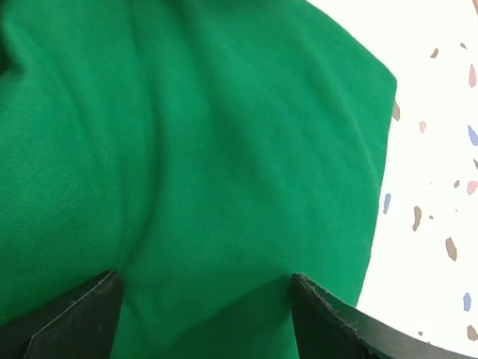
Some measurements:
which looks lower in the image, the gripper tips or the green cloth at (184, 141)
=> The gripper tips
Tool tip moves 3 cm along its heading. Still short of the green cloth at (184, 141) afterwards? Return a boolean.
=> True
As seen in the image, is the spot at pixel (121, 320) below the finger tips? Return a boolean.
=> True
